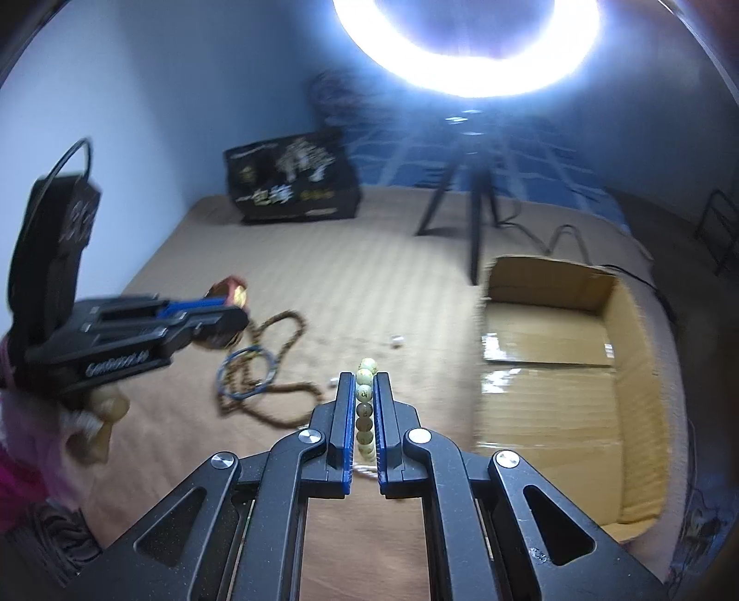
**When you look at this picture and think about how far things are from the camera, which would you say is nearer, the spot at pixel (383, 105) or the spot at pixel (285, 266)?
1: the spot at pixel (383, 105)
2: the spot at pixel (285, 266)**
2: the spot at pixel (285, 266)

**am i right that the spot at pixel (541, 279) is further from camera than the spot at pixel (580, 201)
1: Yes
2: No**
2: No

**Which is nearer in depth, the spot at pixel (500, 126) or the spot at pixel (553, 358)?
1: the spot at pixel (500, 126)
2: the spot at pixel (553, 358)**
2: the spot at pixel (553, 358)

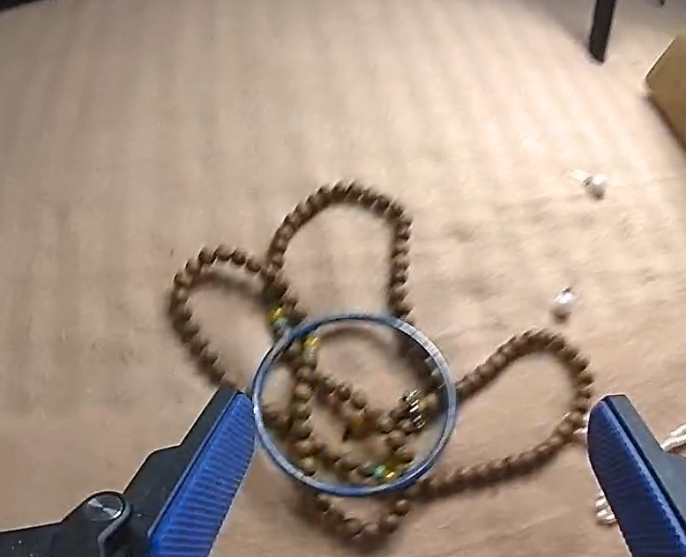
**When you look at this picture and think about how far things are from the camera, which would you say is nearer, the spot at pixel (129, 246) or the spot at pixel (648, 57)?
1: the spot at pixel (648, 57)
2: the spot at pixel (129, 246)**
2: the spot at pixel (129, 246)

**am i right that the spot at pixel (564, 434) is further from camera than the spot at pixel (71, 172)
1: Yes
2: No**
2: No

